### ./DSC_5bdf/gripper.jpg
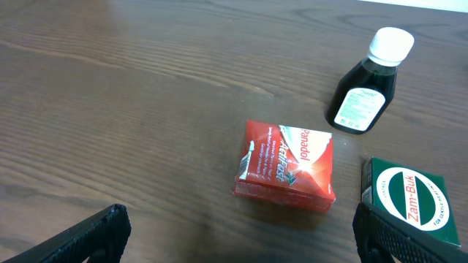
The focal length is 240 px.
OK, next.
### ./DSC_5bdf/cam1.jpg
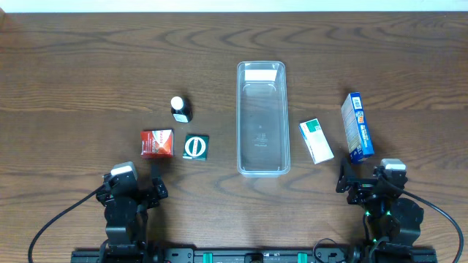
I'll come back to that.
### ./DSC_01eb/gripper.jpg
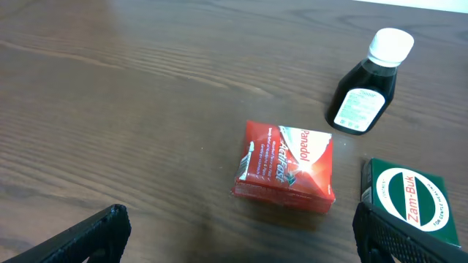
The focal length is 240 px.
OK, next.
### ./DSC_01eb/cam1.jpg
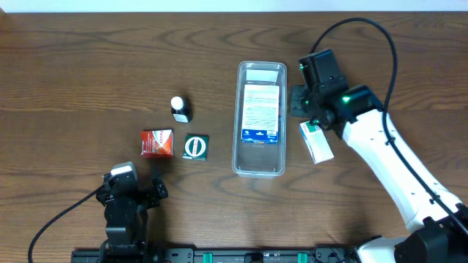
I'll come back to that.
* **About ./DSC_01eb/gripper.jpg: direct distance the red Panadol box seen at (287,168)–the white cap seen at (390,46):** 134 mm
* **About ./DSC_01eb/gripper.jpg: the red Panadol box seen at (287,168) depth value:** 204 mm
